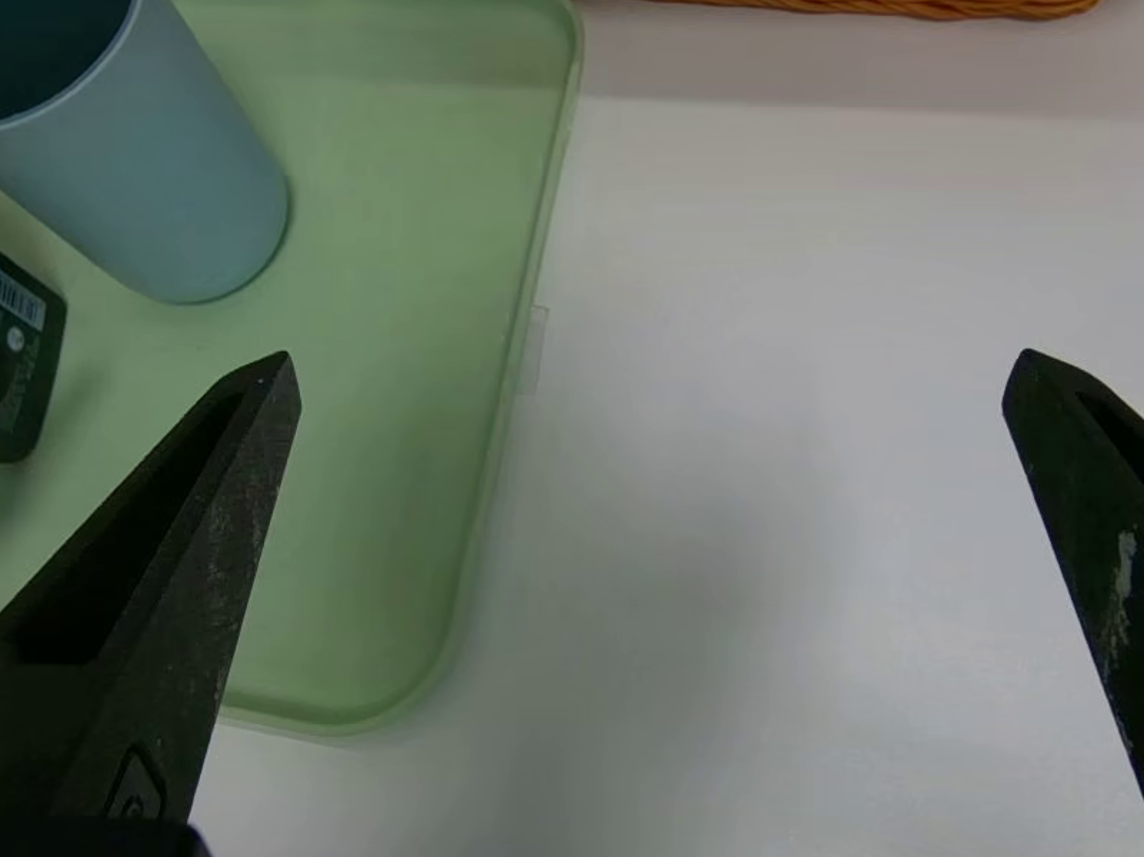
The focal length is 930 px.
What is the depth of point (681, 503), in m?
0.274
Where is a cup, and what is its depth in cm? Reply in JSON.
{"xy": [43, 67], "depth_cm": 27.5}
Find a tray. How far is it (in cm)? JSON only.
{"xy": [399, 70], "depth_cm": 34.3}
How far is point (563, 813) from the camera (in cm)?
24.9
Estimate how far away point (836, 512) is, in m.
0.267
